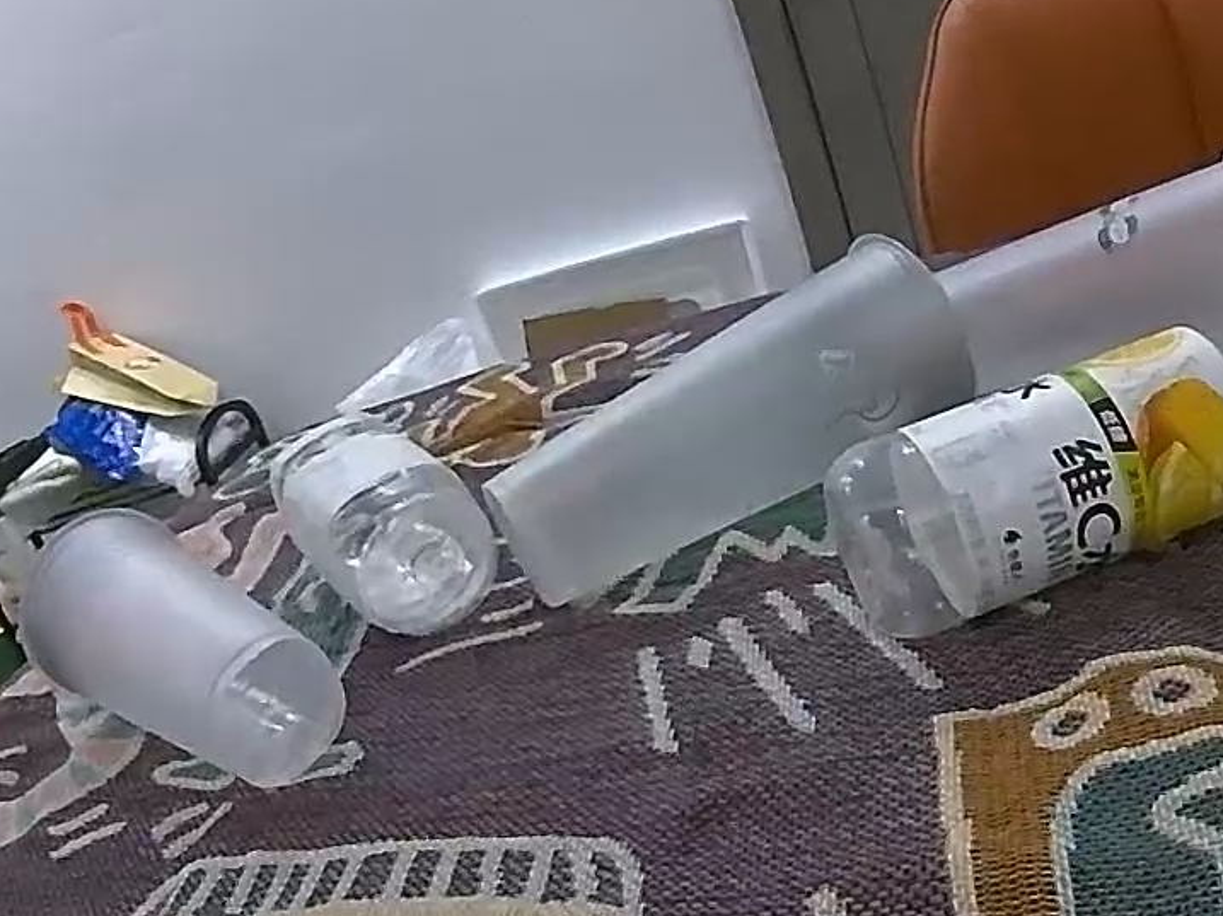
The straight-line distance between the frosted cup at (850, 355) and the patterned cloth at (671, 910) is 241 mm.
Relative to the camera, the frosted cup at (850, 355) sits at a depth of 467 mm.
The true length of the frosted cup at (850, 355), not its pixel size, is 188 mm.
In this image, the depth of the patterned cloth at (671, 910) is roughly 313 mm.
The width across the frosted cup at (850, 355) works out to 66 mm.
